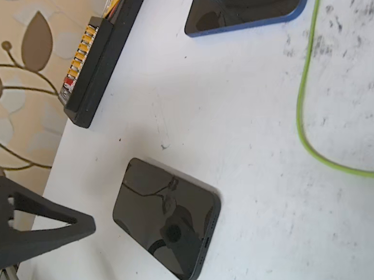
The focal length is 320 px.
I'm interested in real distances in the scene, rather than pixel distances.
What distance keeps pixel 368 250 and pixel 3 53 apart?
2.167ft

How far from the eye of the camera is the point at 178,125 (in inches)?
13.34

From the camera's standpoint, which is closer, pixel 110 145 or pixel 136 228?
pixel 136 228

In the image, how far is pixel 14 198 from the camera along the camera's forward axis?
0.827ft

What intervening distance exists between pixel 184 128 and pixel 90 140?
227mm

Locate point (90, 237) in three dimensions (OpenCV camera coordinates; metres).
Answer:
(-0.122, 0.116, 0.404)

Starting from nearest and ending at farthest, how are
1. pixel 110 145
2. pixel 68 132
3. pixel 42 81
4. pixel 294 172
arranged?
1. pixel 294 172
2. pixel 110 145
3. pixel 68 132
4. pixel 42 81

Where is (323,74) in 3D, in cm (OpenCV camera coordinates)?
(9.5, -4.3, 23.2)

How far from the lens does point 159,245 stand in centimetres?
29.1

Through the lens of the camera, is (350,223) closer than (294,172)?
Yes

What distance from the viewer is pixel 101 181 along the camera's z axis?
43.0cm

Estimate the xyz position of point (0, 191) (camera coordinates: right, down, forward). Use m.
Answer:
(-0.142, 0.036, 0.239)

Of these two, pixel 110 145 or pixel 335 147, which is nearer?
pixel 335 147

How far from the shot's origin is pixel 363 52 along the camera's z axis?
0.214 m

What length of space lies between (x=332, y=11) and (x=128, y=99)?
0.278 meters

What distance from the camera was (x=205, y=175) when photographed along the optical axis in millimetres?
287

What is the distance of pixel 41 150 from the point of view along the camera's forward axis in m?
0.670

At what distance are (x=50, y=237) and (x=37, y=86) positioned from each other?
50.2 cm

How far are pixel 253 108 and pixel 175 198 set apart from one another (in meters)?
0.102

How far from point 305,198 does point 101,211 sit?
270mm

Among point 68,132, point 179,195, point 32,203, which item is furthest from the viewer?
point 68,132

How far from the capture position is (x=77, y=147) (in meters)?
0.532

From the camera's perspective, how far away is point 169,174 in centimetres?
31.2
